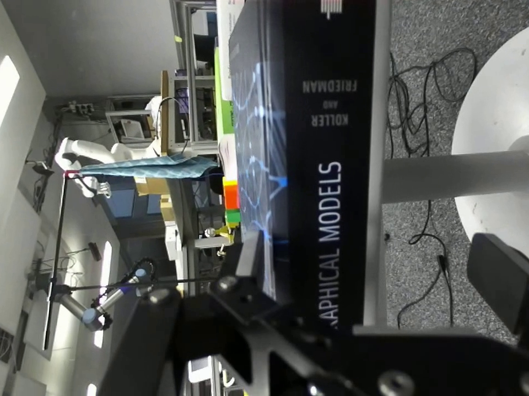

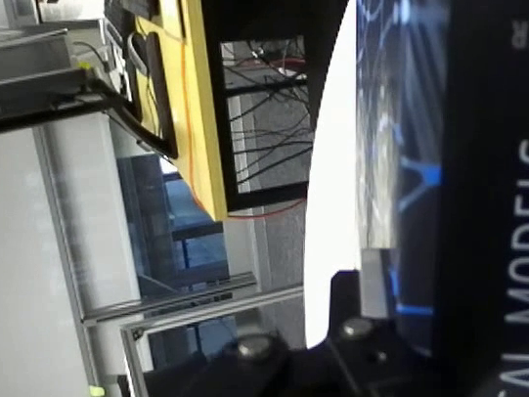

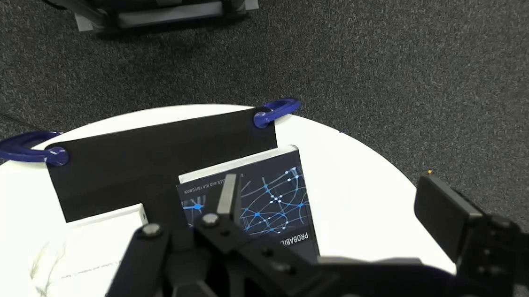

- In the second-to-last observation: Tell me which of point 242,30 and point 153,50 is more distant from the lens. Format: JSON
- {"value": "point 242,30"}
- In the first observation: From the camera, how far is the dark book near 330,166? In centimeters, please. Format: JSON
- {"value_cm": 14}
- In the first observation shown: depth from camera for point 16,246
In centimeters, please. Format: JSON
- {"value_cm": 362}
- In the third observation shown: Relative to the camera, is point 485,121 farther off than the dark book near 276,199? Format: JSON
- {"value": true}
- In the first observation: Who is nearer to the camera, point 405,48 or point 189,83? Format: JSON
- {"value": "point 405,48"}
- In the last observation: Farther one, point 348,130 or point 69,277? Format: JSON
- {"value": "point 348,130"}
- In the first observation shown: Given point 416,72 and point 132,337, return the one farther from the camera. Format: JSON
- {"value": "point 416,72"}
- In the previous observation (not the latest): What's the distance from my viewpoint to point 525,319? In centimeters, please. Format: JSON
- {"value_cm": 11}
